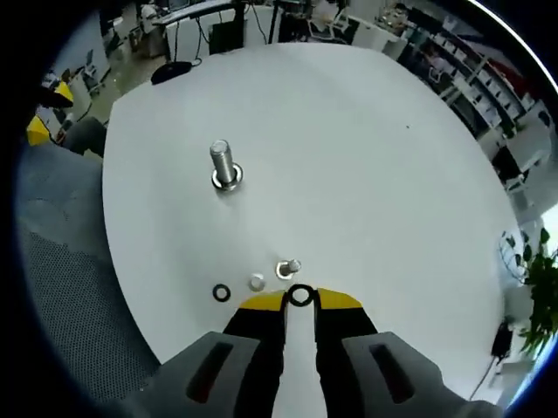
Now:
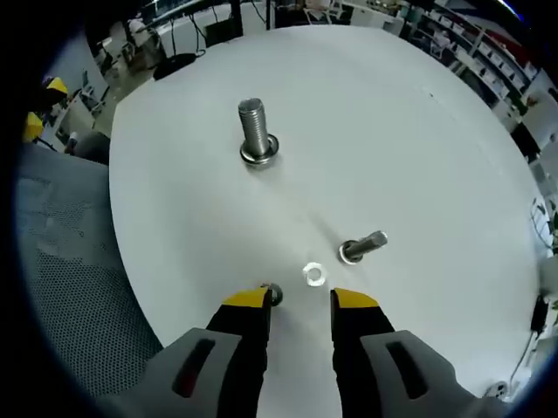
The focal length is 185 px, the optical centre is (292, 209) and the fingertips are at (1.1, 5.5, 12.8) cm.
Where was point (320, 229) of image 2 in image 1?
[266, 249]
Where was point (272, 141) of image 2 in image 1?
[237, 171]
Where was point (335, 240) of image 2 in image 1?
[275, 258]
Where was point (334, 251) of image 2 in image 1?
[273, 267]
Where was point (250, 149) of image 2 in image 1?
[219, 177]
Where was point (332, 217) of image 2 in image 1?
[276, 240]
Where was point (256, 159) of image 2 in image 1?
[223, 185]
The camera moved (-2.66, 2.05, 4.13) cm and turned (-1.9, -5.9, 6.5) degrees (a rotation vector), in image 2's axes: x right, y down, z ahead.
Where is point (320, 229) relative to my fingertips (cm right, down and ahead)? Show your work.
Same point in image 1: (266, 249)
Lens distortion: small
With the camera's turn undone = (266, 249) rotated by (1.9, 5.9, -6.5) degrees = (290, 244)
Shift in x = 290 - 320 = -30 px
Pixels from centre = 290 - 292 = -2 px
Depth = (focal length * move right - pixels from centre * move ahead) / shift = (185 * (-2.66) - (-2) * 4.13) / (-30) = (-492.1 - (-8.26)) / (-30) = -483.84 / (-30) = 16.1 cm
Right of the camera = (x - centre x) * depth / focal length = (320 - 292) * 16.1 / 185 = 2.4 cm
Down from the camera = (y - centre y) * depth / focal length = (229 - 209) * 16.1 / 185 = 1.7 cm
From the fingertips = (right, down, depth) - fingertips = (2.4, 1.7, 16.1) - (1.1, 5.5, 12.8) = (1.3, -3.8, 3.3) cm
Between the fingers? no
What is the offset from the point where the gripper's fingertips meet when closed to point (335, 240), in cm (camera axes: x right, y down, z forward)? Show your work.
Same point in image 1: (275, 258)
Lens distortion: small
With the camera's turn undone = (275, 258) rotated by (1.9, 5.9, -6.5) degrees = (299, 252)
Shift in x = 299 - 335 = -36 px
Pixels from centre = 299 - 292 = 7 px
Depth = (focal length * move right - pixels from centre * move ahead) / shift = (185 * (-2.66) - 7 * 4.13) / (-36) = (-492.1 - 28.91) / (-36) = -521.01 / (-36) = 14.5 cm
Right of the camera = (x - centre x) * depth / focal length = (335 - 292) * 14.5 / 185 = 3.4 cm
Down from the camera = (y - centre y) * depth / focal length = (240 - 209) * 14.5 / 185 = 2.4 cm
From the fingertips = (right, down, depth) - fingertips = (3.4, 2.4, 14.5) - (1.1, 5.5, 12.8) = (2.3, -3.1, 1.7) cm
Between the fingers? no
